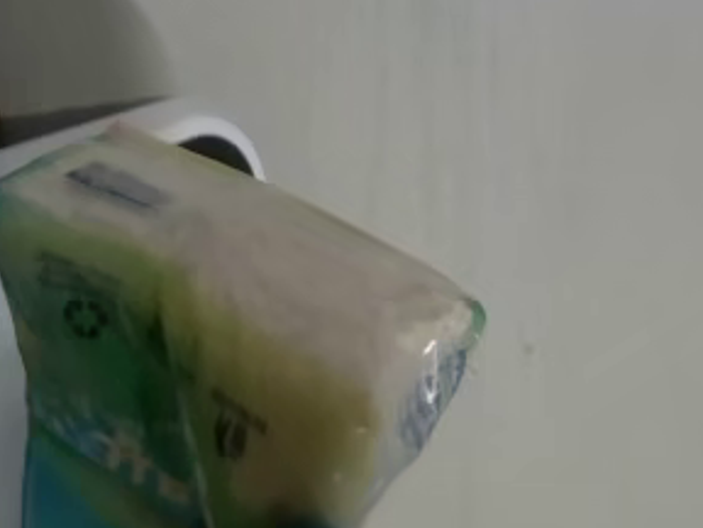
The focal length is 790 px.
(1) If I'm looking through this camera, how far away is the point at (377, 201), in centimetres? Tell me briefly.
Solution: The depth of the point at (377, 201) is 21.3 cm.
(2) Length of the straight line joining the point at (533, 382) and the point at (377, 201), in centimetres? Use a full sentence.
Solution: The point at (377, 201) lies at a distance from the point at (533, 382) of about 6.7 cm.
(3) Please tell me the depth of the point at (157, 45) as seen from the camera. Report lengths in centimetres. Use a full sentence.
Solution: The point at (157, 45) has a depth from the camera of 20.8 cm.
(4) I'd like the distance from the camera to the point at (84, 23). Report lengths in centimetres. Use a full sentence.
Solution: The point at (84, 23) has a depth from the camera of 21.0 cm.
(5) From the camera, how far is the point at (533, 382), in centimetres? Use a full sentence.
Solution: The image puts the point at (533, 382) at a depth of 22.5 cm.
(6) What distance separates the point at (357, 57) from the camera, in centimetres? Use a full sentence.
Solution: The image puts the point at (357, 57) at a depth of 19.9 cm.
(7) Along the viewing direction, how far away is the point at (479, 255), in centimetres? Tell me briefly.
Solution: The point at (479, 255) sits 21.3 cm from the camera.
